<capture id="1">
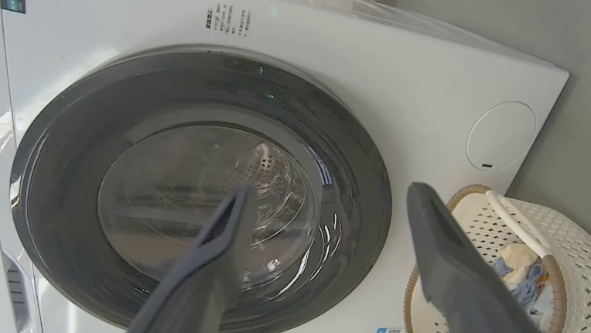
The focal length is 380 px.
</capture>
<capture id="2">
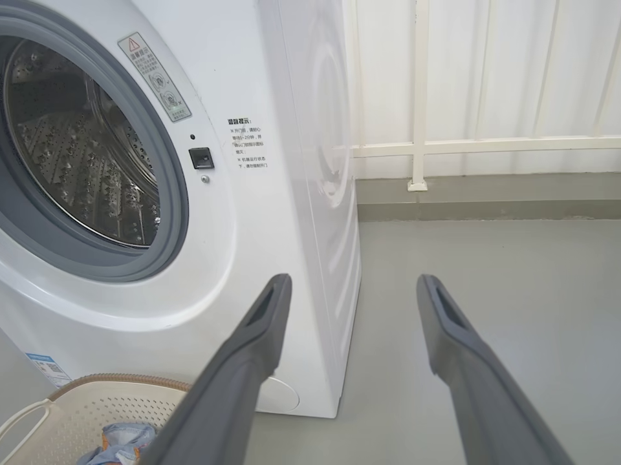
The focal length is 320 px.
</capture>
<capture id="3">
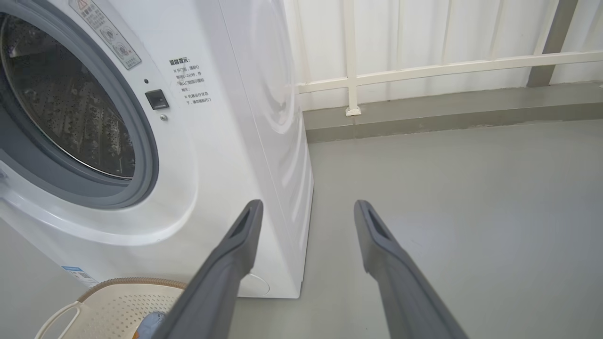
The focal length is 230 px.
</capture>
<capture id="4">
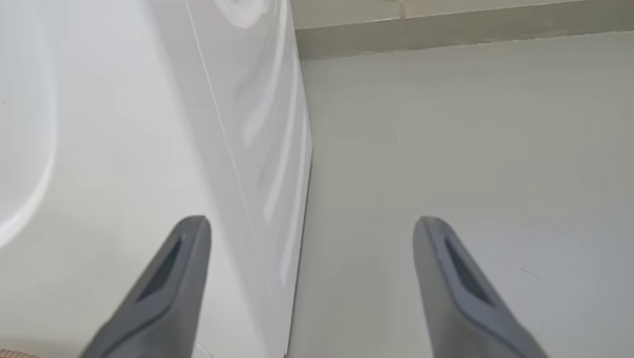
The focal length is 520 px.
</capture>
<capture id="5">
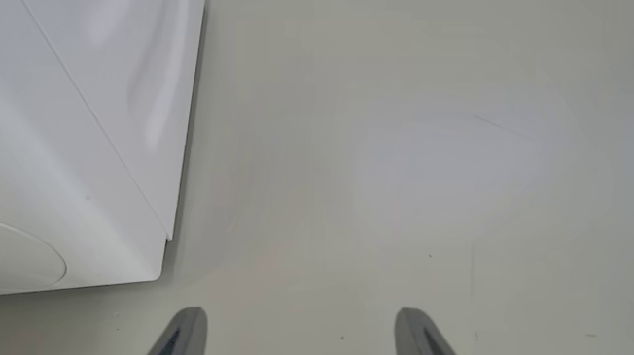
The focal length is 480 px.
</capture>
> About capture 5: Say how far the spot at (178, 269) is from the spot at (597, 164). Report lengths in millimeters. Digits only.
342
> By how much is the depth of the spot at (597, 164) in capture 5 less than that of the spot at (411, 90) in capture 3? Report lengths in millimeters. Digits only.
722
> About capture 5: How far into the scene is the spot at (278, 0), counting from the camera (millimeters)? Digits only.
596
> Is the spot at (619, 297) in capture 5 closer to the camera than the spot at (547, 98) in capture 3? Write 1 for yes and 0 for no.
1
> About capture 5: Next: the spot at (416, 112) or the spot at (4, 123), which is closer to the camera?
spot at (4, 123)
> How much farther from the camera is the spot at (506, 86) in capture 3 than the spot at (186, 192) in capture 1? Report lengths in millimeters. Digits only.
503
